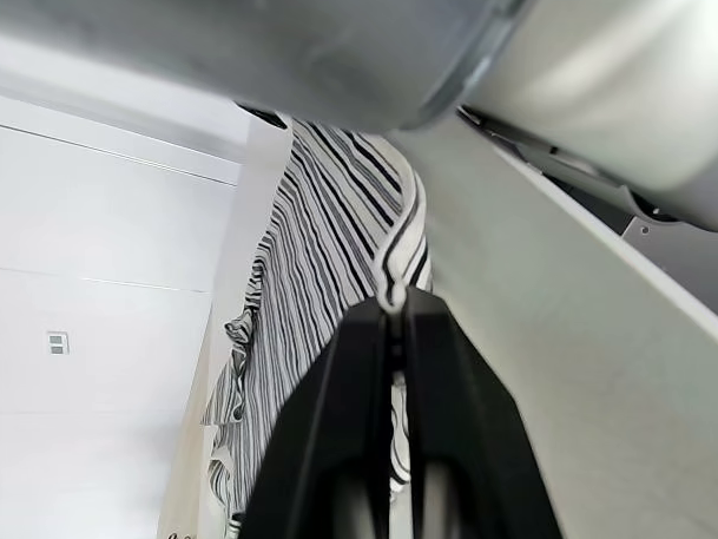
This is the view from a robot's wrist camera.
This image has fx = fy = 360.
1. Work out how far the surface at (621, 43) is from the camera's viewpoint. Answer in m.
0.105 meters
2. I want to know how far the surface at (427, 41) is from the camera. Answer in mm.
91 millimeters
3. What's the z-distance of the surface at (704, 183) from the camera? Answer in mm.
128 millimeters
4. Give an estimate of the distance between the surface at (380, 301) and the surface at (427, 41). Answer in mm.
65 millimeters
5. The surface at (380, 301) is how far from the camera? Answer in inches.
3.4 inches
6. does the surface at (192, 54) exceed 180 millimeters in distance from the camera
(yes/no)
no
